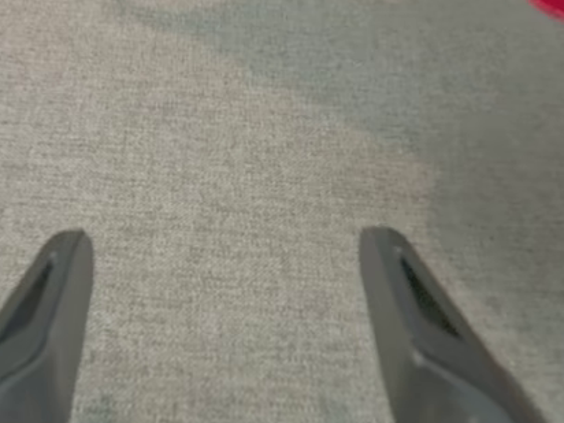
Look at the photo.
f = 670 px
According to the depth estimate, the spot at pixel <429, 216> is seventeen centimetres from the camera.
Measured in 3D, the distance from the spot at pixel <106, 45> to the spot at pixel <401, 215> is ten centimetres.
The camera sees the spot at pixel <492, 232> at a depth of seventeen centimetres.
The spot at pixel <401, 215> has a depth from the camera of seventeen centimetres.
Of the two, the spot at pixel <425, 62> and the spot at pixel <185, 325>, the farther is the spot at pixel <425, 62>.
